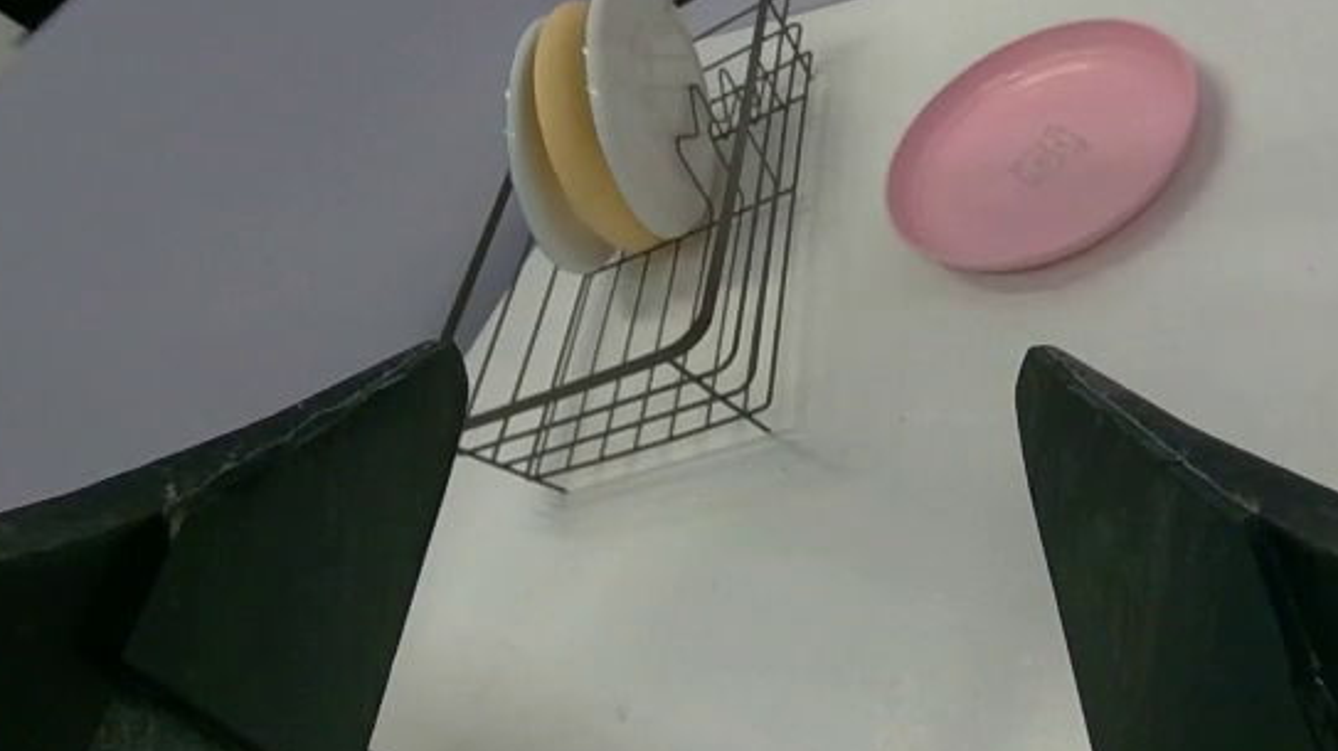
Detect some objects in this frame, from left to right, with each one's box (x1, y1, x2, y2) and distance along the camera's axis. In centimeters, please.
1. white plate: [508, 20, 614, 273], 71.4 cm
2. yellow plate: [535, 0, 660, 251], 66.3 cm
3. pink plate: [887, 20, 1198, 271], 60.4 cm

